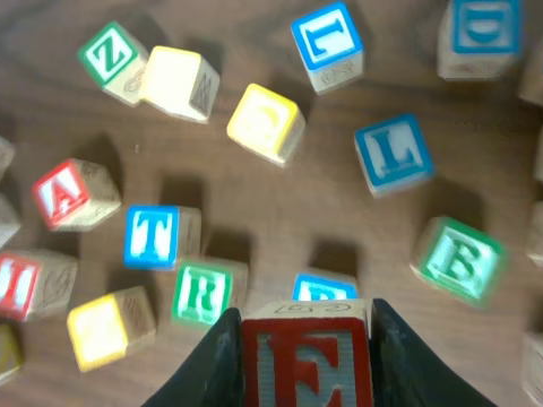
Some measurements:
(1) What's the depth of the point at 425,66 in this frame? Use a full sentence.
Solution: The distance from the camera to the point at 425,66 is 8.0 in.
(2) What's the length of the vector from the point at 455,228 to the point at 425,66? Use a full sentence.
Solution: Between the point at 455,228 and the point at 425,66, the distance is 3.9 in.
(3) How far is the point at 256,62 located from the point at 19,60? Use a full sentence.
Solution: The vector from the point at 256,62 to the point at 19,60 has a length of 6.8 in.
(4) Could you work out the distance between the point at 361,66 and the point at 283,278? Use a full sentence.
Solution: From the point at 361,66 to the point at 283,278 it is 5.0 in.
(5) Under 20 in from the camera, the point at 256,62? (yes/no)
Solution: Yes.
